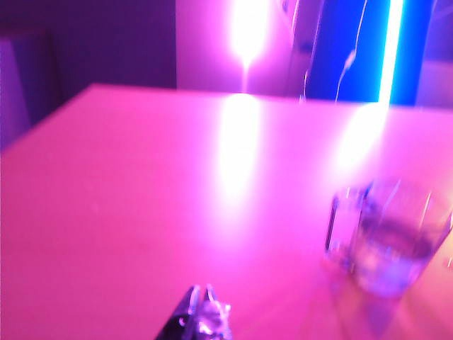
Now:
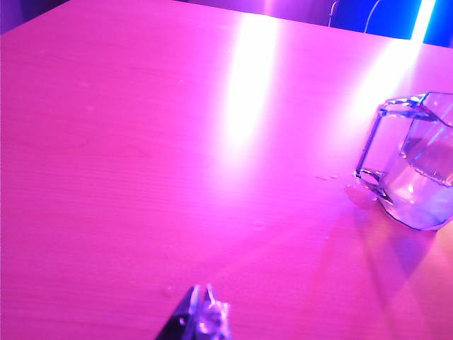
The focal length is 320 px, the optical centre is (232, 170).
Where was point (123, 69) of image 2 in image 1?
[125, 166]
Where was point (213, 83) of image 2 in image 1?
[203, 170]
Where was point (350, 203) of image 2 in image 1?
[324, 276]
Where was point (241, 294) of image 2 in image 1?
out of view
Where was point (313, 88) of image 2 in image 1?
[291, 165]
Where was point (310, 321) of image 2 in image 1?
out of view
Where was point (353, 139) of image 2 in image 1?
[327, 212]
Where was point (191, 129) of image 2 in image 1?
[185, 217]
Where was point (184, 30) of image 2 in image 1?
[176, 121]
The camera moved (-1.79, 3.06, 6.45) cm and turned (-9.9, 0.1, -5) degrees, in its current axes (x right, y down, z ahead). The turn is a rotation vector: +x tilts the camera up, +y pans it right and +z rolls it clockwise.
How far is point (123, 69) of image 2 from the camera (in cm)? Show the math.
Match in image 1: (125, 166)
Lens distortion: small
With the camera's turn undone = (125, 166) rotated by (9.9, -0.1, 5) degrees = (125, 100)
Shift in y = 100 − 69 = 31 px
Pixels from centre = 100 − 170 = -70 px
Depth = (focal length × move down − pixels from centre × move ahead) / shift = (320 × 3.06 − (-70) × 6.45) / 31 = (979.2 − (-451.5)) / 31 = 1430.7 / 31 = 46.2 cm
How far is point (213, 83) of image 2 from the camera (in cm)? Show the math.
Match in image 1: (203, 170)
Lens distortion: small
With the camera's turn undone = (203, 170) rotated by (9.9, -0.1, 5) degrees = (205, 112)
Shift in y = 112 − 83 = 29 px
Pixels from centre = 112 − 170 = -58 px
Depth = (focal length × move down − pixels from centre × move ahead) / shift = (320 × 3.06 − (-58) × 6.45) / 29 = (979.2 − (-374.1)) / 29 = 1353.3 / 29 = 46.7 cm
